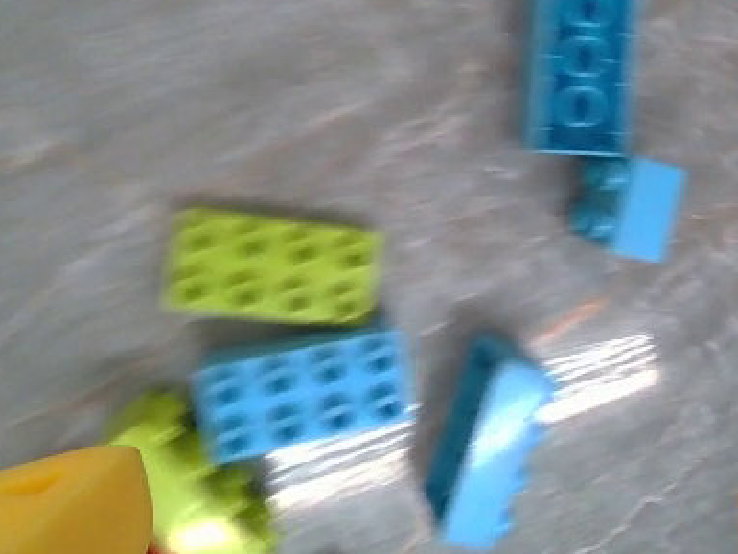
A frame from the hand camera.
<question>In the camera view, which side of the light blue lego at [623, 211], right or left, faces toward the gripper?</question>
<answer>left</answer>
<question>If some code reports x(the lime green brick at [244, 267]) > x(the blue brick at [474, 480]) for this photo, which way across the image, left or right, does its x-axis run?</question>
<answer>left</answer>
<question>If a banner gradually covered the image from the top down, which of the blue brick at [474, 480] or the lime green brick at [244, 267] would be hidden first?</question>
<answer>the lime green brick</answer>
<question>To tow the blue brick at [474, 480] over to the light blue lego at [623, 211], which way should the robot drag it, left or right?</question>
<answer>right</answer>
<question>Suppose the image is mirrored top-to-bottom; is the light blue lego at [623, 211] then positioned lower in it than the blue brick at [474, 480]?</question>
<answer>yes</answer>
